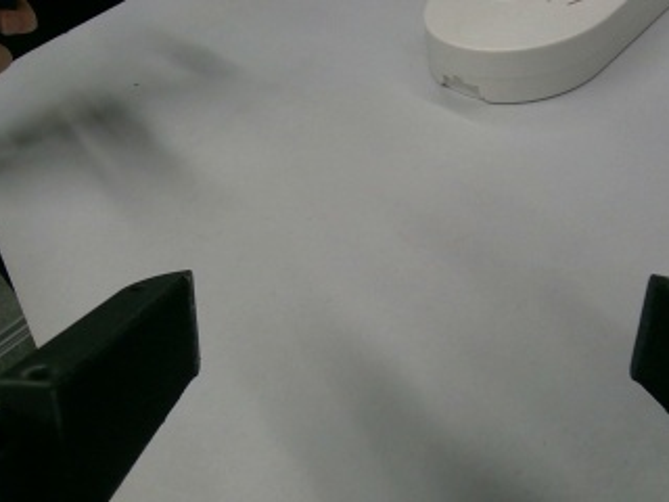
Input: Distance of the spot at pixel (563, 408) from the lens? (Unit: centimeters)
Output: 13.7 cm
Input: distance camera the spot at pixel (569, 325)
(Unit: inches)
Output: 6.0 in
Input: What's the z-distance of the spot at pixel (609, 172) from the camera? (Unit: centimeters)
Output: 18.2 cm
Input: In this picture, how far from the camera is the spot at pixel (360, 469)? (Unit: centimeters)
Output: 14.7 cm
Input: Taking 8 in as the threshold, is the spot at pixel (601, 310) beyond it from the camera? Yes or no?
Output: No
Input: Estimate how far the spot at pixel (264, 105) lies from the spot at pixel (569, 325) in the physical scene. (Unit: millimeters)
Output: 223 mm
